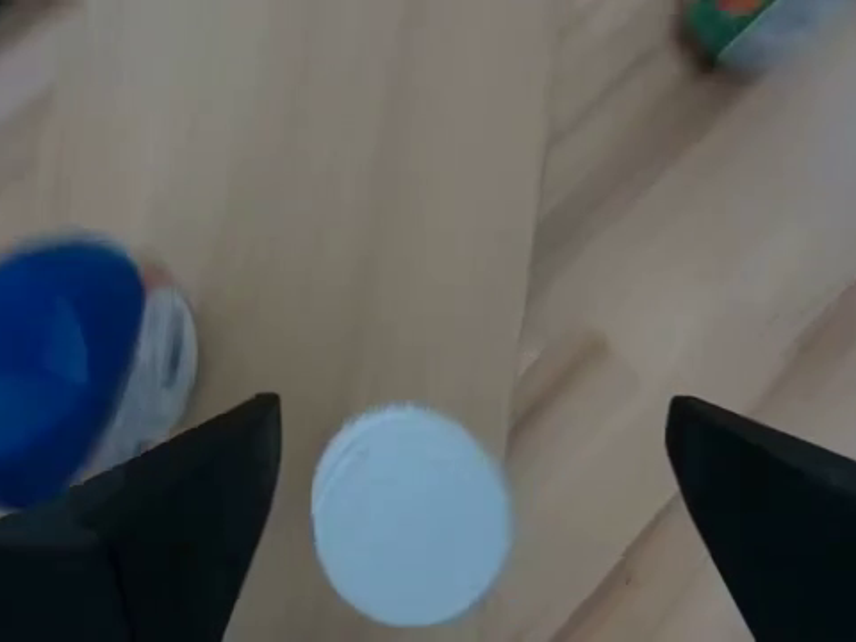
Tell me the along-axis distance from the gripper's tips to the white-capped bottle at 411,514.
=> 0.8 centimetres
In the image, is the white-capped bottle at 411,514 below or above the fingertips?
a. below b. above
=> a. below
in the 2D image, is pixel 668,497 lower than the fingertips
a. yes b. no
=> a. yes
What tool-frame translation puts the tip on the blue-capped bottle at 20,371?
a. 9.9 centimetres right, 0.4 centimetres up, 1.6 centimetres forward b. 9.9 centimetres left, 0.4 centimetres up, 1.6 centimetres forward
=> b. 9.9 centimetres left, 0.4 centimetres up, 1.6 centimetres forward
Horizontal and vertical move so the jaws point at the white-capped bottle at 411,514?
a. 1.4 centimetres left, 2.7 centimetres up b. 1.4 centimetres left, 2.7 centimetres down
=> b. 1.4 centimetres left, 2.7 centimetres down
